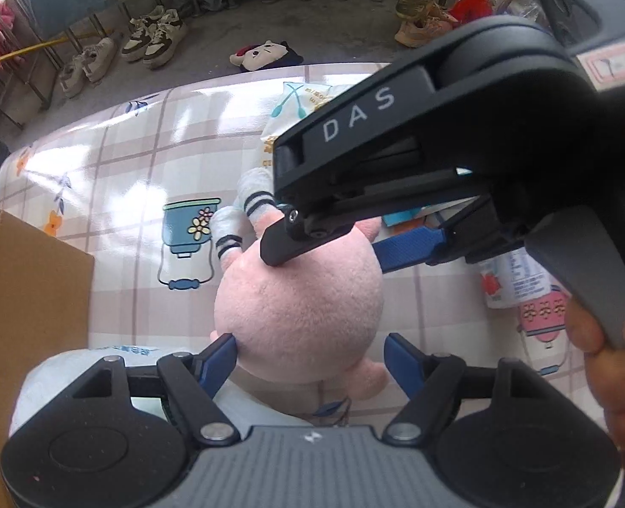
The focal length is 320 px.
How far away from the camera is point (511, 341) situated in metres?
0.205

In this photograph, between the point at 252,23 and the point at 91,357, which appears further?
the point at 252,23

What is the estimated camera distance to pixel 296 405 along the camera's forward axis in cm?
19.8

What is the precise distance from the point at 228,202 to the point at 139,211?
0.083 m

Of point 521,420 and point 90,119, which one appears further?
point 90,119

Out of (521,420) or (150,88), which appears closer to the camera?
(521,420)

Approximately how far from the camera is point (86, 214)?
0.251 m

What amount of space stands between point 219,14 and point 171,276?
1.232 metres

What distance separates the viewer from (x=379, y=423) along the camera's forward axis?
0.194m

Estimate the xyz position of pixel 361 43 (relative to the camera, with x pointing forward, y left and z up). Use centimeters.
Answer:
(86.8, -16.0, 69.0)

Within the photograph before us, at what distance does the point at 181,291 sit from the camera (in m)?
0.221

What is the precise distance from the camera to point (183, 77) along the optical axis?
845 millimetres

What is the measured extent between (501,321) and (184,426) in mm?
229

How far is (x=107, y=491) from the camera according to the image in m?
0.035

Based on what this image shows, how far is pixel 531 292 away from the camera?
170mm

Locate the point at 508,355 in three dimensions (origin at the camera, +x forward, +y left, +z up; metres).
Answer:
(0.202, -0.150, -0.076)

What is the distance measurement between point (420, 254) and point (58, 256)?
25.5cm
